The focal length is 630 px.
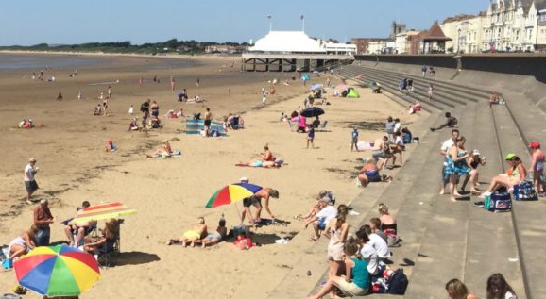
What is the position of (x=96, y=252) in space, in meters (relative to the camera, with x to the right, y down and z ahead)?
(-2.74, 1.60, 9.91)

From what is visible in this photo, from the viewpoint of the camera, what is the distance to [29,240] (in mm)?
9997

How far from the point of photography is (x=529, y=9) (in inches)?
2655

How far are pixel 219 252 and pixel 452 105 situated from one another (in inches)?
839

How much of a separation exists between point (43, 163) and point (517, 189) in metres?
13.3

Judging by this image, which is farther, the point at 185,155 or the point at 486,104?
the point at 486,104

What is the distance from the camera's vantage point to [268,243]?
11167mm

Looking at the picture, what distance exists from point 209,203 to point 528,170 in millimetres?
5745

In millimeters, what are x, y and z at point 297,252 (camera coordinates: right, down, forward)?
(401, 1711, 10536)

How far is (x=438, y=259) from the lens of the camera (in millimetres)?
8323

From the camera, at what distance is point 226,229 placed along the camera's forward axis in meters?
11.4

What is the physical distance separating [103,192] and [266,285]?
6.90 metres

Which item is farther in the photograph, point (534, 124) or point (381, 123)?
point (381, 123)

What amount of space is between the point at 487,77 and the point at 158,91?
25.5 meters

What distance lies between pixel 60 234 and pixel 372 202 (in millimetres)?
5948

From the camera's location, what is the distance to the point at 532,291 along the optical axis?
21.1ft

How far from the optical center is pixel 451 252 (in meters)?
8.61

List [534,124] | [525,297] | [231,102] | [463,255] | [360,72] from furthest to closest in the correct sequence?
[360,72] → [231,102] → [534,124] → [463,255] → [525,297]

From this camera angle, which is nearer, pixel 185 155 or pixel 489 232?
pixel 489 232

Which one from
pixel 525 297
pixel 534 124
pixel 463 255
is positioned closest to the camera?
pixel 525 297

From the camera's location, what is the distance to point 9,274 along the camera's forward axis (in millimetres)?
9485

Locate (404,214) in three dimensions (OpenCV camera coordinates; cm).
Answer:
(225, 111, 1080)

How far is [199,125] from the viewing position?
2486 centimetres
